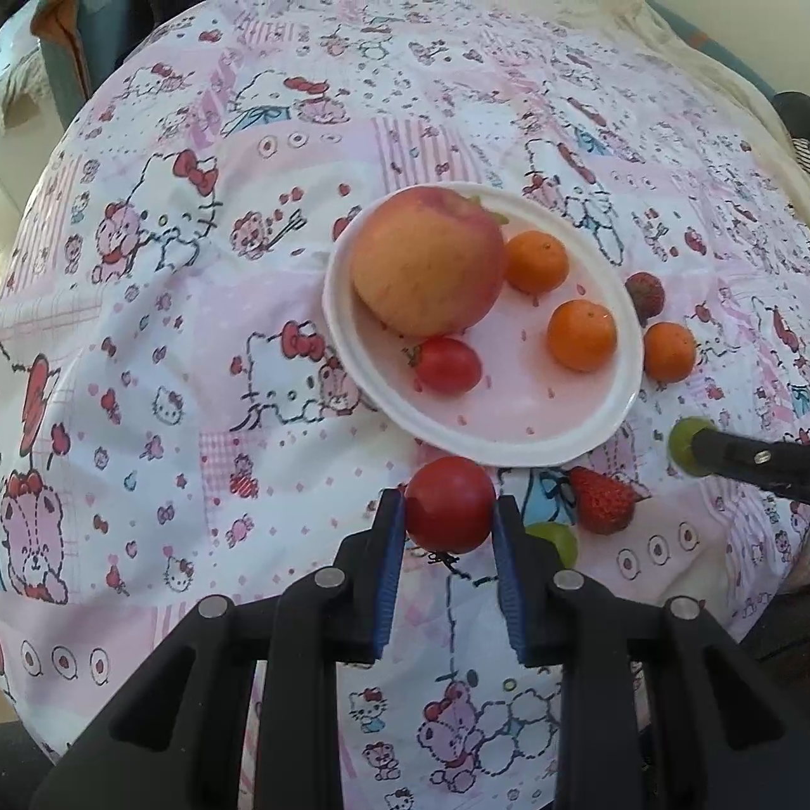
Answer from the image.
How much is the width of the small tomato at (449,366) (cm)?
3.5 cm
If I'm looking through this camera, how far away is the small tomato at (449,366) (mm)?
198 mm
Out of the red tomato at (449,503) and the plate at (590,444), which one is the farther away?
the plate
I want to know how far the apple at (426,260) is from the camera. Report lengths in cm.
16.2 cm
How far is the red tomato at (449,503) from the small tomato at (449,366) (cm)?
9.3 cm
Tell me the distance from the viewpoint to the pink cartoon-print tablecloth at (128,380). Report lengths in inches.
5.5 in
